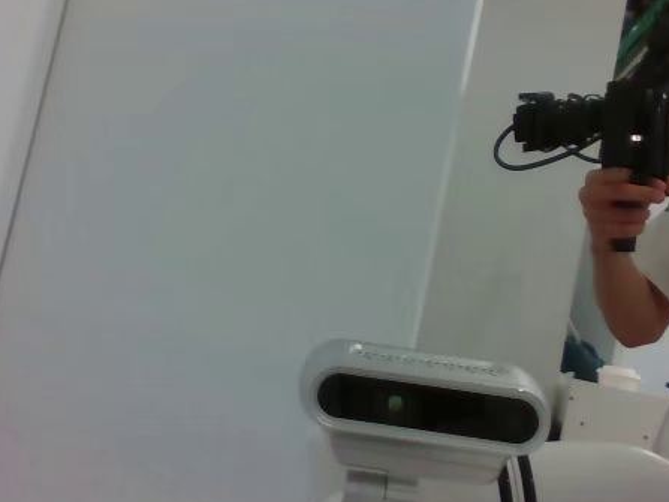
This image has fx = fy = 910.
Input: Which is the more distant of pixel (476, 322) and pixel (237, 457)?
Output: Pixel (476, 322)
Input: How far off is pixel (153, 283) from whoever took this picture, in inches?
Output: 33.0 inches
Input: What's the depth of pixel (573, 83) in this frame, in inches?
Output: 75.5 inches
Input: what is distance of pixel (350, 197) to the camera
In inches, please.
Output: 33.3 inches
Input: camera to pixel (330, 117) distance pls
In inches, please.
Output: 33.5 inches
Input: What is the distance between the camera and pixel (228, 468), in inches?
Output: 32.5 inches
